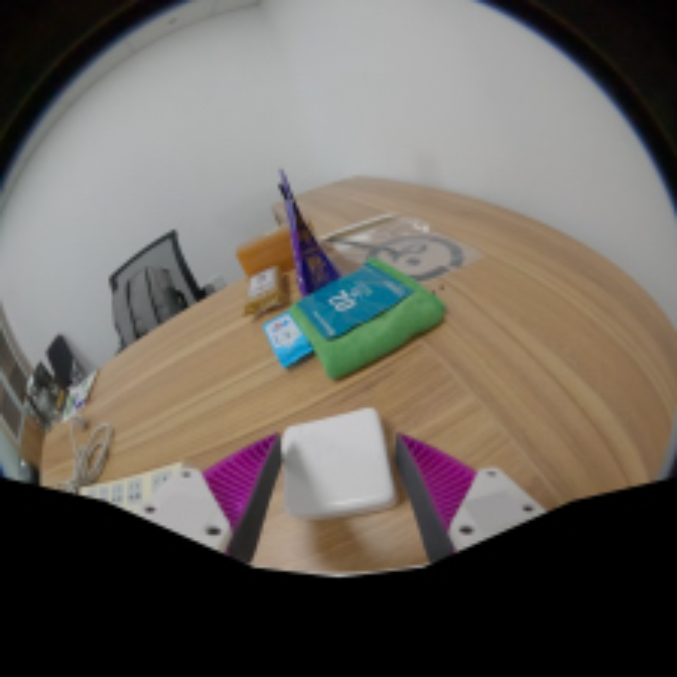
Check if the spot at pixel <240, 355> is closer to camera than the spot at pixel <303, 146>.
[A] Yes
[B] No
[A]
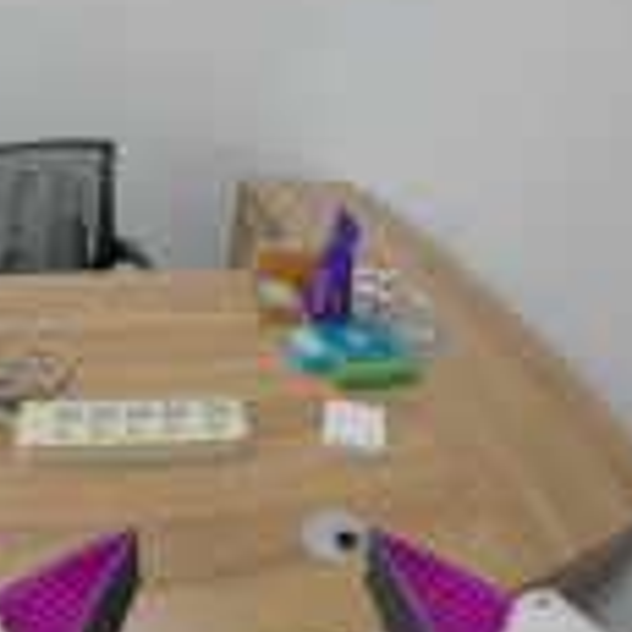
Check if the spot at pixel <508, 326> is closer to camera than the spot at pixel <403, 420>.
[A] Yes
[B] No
[B]
